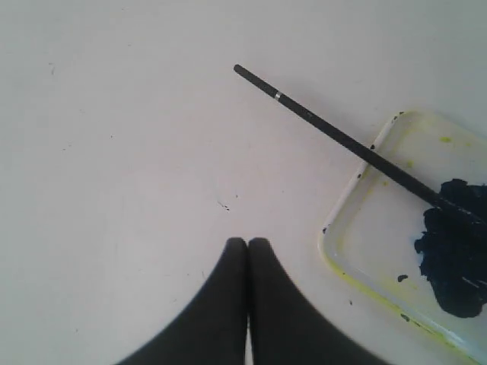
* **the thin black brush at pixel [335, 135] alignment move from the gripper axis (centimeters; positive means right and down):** [9.0, 3.1]
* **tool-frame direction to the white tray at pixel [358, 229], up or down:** down
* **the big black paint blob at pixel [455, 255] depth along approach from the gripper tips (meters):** 0.202
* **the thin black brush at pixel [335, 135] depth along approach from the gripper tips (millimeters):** 257
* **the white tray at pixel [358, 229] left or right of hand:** right
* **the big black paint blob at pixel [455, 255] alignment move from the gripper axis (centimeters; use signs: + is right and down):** [19.8, 13.2]
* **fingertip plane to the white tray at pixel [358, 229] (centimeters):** 22.3
